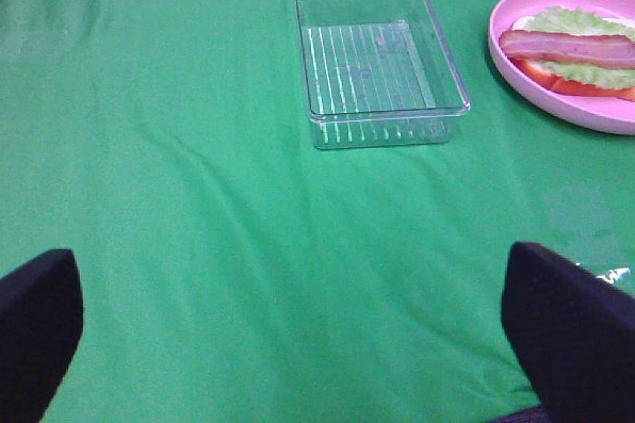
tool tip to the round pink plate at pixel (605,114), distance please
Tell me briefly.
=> 42.7 centimeters, roughly.
